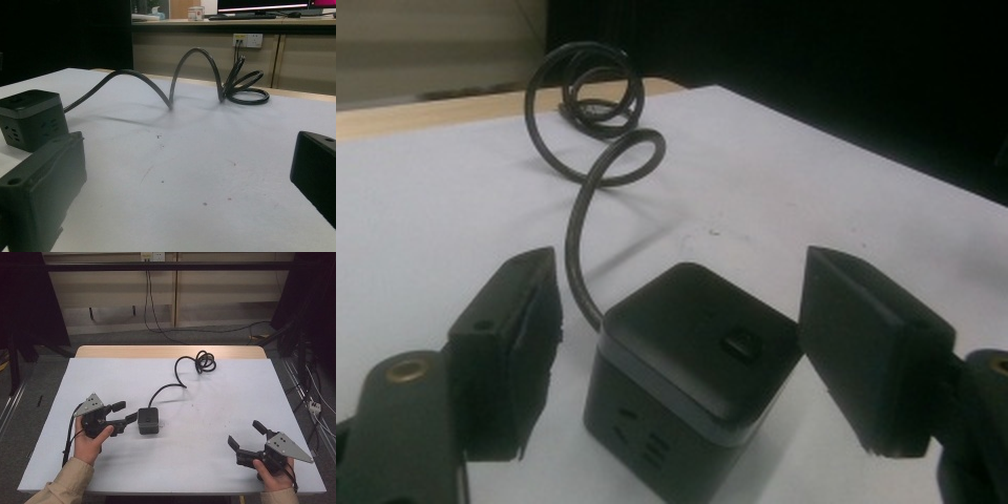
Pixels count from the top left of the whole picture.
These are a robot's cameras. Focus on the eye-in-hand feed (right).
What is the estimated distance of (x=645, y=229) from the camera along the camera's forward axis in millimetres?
309

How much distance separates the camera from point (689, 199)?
359mm

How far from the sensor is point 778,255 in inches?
12.75

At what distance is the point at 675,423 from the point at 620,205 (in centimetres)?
20.5

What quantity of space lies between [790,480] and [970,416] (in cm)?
14.0

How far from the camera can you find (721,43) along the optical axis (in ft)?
3.379

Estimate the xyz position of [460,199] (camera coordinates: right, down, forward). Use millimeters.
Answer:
(-136, -35, 284)

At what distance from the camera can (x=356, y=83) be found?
122.1cm

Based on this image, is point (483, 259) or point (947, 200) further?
point (947, 200)

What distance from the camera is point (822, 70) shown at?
0.867 meters

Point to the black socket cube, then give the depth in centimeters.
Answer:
(692, 364), 14.4 centimeters

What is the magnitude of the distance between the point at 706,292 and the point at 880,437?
0.101 meters

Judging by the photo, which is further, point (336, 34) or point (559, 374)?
point (336, 34)

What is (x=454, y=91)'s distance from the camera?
1462 millimetres

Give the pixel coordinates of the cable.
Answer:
(576,228)

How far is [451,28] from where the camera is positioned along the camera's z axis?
1343 millimetres

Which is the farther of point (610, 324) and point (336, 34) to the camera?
point (336, 34)

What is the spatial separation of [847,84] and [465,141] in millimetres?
716

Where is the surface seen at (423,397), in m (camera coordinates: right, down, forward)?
(-0.032, 0.019, 0.056)
